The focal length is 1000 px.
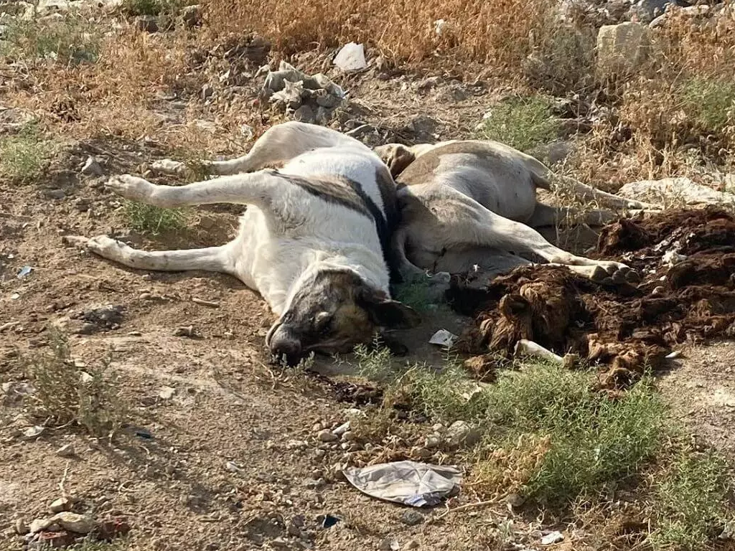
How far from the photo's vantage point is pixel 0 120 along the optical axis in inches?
280

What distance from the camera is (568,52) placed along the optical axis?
8.43 m

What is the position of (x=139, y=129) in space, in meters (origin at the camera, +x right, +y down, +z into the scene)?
(-1.66, -1.07, 7.30)

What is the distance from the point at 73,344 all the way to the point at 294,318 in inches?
42.1

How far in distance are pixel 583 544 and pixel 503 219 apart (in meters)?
2.87

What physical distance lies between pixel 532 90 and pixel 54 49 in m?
4.06

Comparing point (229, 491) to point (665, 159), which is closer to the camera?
point (229, 491)

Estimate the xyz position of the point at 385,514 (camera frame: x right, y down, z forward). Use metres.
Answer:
(0.07, 0.93, 3.88)

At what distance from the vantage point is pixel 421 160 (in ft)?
22.4

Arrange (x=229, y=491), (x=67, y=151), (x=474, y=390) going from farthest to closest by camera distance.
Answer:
(x=67, y=151)
(x=474, y=390)
(x=229, y=491)

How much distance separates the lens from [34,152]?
6.41 metres

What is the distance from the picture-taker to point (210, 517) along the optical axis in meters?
3.66

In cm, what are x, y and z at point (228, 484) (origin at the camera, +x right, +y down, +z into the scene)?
(-53, 81, 386)

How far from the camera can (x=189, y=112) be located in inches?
319

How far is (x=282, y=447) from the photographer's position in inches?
165

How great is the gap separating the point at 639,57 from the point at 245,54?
11.3ft

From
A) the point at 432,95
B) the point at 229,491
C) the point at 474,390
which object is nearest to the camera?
the point at 229,491

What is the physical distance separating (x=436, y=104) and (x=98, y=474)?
17.9 feet

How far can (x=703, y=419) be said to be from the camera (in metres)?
4.32

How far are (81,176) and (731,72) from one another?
197 inches

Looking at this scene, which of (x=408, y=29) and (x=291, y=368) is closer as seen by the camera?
(x=291, y=368)

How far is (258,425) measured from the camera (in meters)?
4.29

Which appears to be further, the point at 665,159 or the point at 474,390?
the point at 665,159
